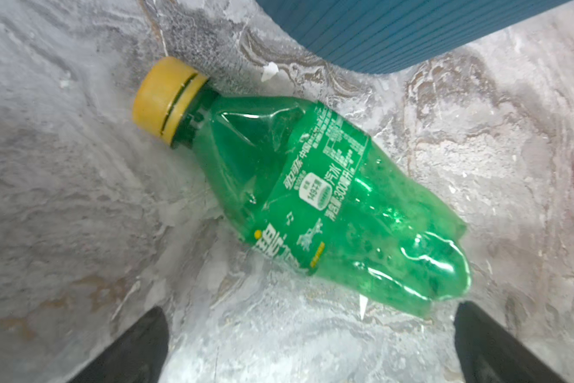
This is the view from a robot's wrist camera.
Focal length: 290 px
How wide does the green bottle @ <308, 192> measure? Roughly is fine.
6 cm

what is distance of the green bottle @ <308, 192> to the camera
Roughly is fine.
12 cm

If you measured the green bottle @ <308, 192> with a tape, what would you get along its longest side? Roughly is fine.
16 cm

